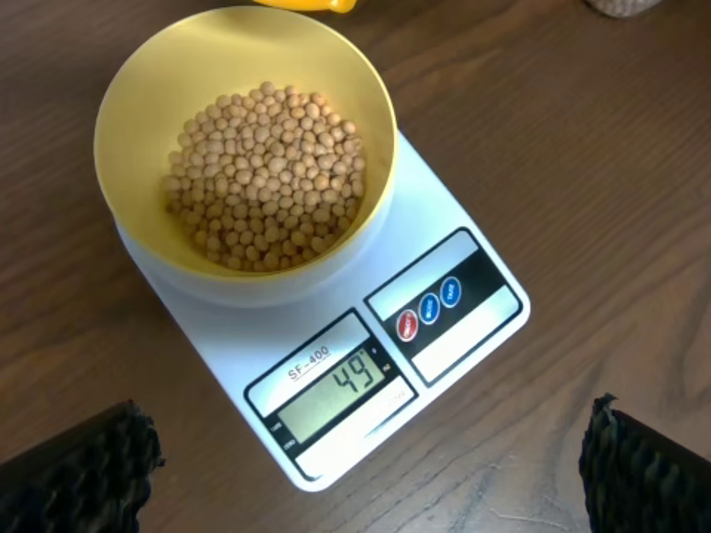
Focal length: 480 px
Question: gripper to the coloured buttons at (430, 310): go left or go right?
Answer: right

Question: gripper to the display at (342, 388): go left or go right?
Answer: left

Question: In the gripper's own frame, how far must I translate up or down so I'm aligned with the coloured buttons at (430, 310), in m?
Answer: 0.06 down

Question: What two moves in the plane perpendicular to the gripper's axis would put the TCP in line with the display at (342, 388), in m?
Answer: 0.01 left; 0.09 down

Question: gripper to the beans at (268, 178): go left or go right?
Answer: left

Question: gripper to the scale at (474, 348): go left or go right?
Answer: right

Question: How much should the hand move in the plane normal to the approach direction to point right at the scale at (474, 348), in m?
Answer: 0.05 right; 0.07 down

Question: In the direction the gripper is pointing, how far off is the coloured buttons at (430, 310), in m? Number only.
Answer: 0.14

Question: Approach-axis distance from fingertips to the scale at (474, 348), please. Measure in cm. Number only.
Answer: 13

